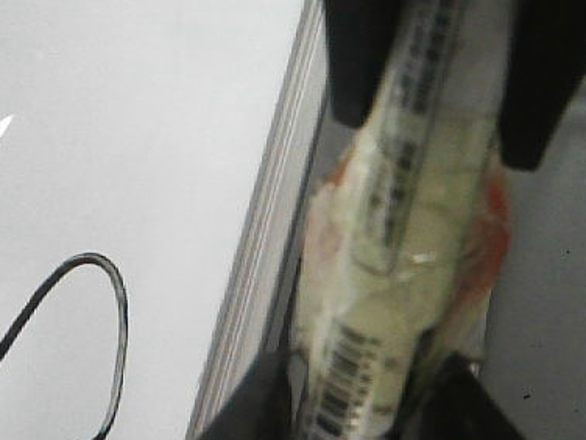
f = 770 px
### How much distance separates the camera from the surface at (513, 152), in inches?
It's about 3.5 in away.

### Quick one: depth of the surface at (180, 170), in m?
I'd say 0.284 m.

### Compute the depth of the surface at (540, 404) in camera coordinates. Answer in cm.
It's roughly 103.7 cm from the lens.

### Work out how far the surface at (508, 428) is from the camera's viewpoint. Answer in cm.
Close to 8.9 cm.

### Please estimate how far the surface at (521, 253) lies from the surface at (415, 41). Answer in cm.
About 109.9 cm.

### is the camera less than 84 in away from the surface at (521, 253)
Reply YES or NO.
YES

